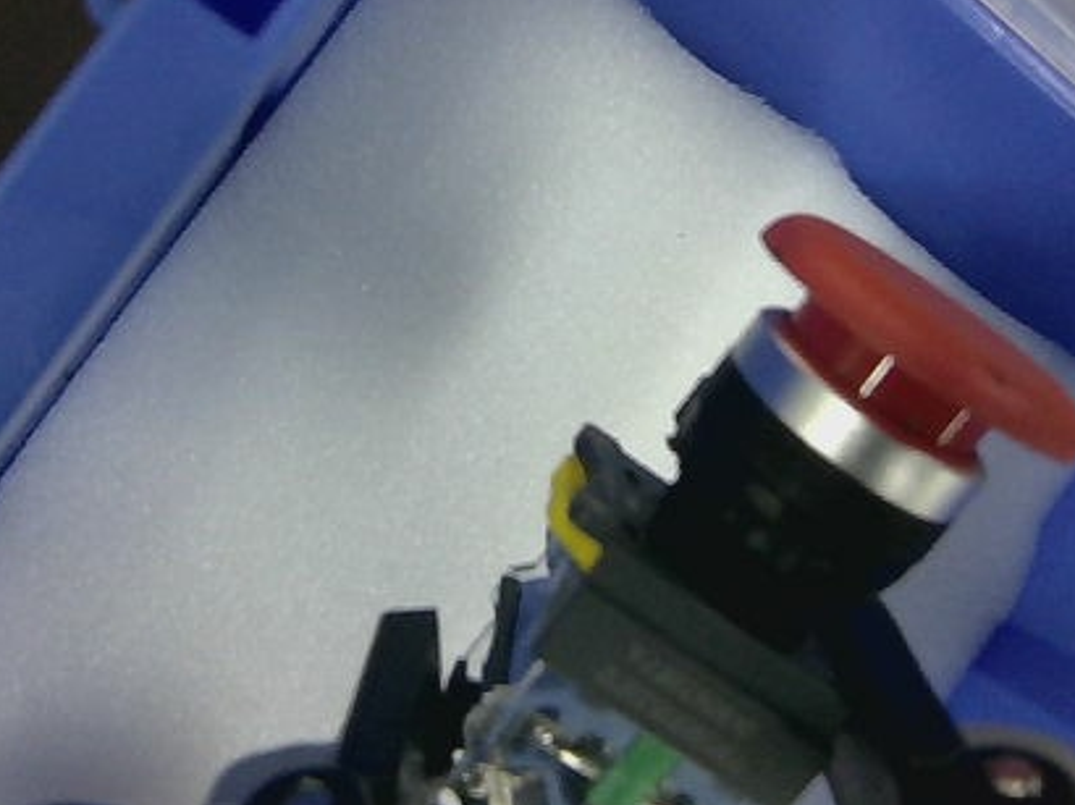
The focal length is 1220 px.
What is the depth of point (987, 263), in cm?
24.5
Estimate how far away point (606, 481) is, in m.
0.146
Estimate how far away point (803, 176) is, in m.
0.234
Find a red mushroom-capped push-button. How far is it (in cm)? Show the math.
Position in the image: (905, 350)
Edges: (778, 258), (1034, 450)
Size in the image = sqrt((1034 - 778)^2 + (450 - 258)^2) = 320 px
Physical size: about 3.7 cm
Depth = focal length * physical size / size in the image = 1220 * 3.7 / 320 = 14.1 cm
